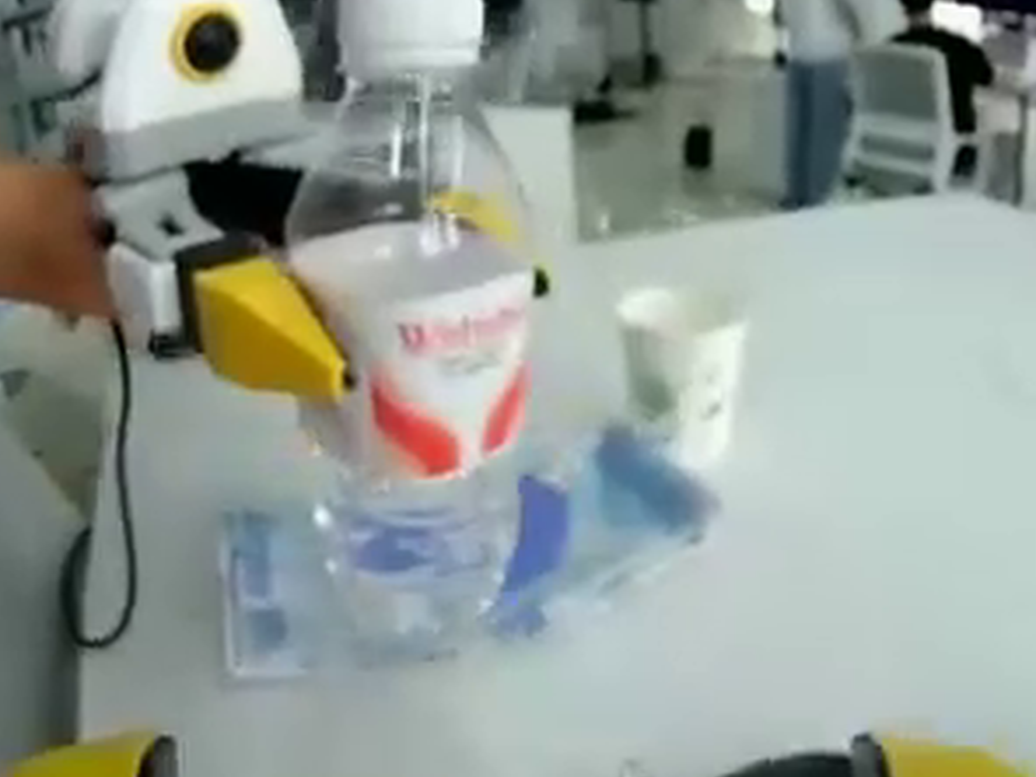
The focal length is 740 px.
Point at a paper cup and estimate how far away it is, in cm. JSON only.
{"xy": [684, 369], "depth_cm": 35.6}
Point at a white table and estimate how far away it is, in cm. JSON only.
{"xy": [1016, 474], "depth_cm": 34.8}
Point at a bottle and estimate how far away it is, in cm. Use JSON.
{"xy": [414, 351], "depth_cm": 16.5}
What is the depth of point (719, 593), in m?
0.302
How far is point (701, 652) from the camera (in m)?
0.273
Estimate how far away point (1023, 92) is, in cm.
258.6
